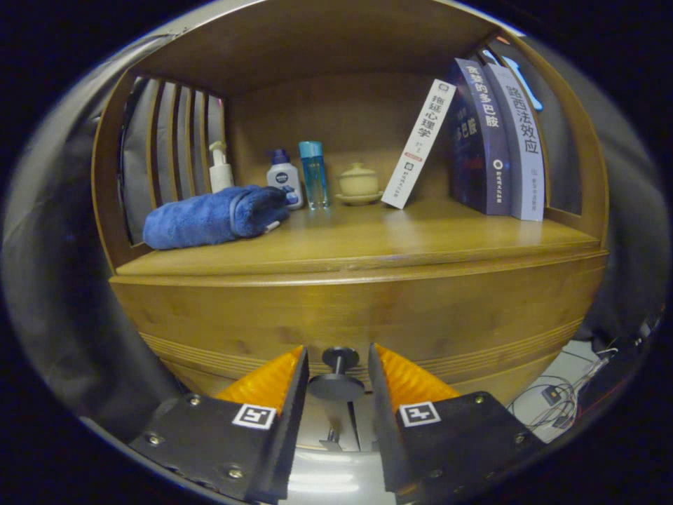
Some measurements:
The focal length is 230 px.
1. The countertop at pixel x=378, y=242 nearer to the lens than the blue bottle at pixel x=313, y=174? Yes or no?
yes
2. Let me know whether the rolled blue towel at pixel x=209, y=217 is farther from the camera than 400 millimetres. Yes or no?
no
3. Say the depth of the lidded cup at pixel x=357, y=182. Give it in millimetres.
approx. 361 millimetres
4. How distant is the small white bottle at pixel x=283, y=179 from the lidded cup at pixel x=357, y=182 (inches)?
approx. 5.6 inches
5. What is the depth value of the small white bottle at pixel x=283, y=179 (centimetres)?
approx. 40.2 centimetres
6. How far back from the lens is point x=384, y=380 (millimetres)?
approx. 91 millimetres
